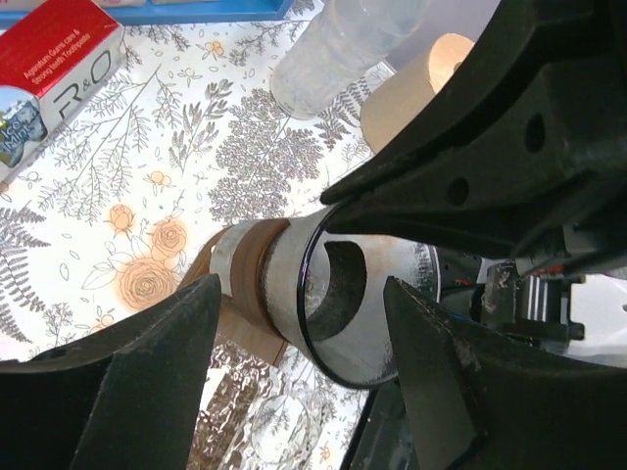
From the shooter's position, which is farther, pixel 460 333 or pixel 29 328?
pixel 29 328

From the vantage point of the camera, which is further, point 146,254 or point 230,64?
point 230,64

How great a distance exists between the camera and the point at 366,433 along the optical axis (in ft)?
1.21

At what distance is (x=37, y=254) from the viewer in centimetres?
26.7

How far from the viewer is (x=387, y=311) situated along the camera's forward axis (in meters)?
0.14

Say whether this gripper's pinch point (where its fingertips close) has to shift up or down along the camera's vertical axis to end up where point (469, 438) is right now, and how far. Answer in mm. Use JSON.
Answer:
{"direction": "down", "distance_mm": 19}

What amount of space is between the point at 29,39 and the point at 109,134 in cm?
7.7

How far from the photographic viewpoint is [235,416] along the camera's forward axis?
31.2 cm

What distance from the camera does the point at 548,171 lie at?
0.248ft

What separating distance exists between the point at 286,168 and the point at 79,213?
185mm

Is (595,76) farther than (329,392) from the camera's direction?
No

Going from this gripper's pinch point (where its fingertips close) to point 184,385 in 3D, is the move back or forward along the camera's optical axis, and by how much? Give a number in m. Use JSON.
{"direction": "back", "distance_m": 0.045}

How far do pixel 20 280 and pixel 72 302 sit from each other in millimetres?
35

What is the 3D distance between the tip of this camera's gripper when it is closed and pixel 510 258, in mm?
82

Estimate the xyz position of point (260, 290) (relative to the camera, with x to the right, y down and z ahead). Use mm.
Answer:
(-20, 23, 172)

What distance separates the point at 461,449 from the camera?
0.08 m

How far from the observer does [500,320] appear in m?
0.33

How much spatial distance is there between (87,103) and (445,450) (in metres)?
0.33

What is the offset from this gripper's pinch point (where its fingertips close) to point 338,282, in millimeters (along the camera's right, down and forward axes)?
(19, 6, 64)

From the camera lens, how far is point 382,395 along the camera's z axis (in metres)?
0.39

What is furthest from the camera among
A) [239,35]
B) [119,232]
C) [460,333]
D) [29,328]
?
[239,35]

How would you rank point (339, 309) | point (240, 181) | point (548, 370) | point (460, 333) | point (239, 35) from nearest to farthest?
point (548, 370) → point (460, 333) → point (339, 309) → point (240, 181) → point (239, 35)

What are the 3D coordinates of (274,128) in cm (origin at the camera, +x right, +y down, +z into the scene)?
(-3.1, -10.9, 38.2)

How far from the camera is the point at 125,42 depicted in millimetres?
324

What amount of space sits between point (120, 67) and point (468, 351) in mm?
348

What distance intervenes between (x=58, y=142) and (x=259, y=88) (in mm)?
186

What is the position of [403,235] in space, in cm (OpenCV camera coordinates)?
(4.1, -0.1, 16.0)
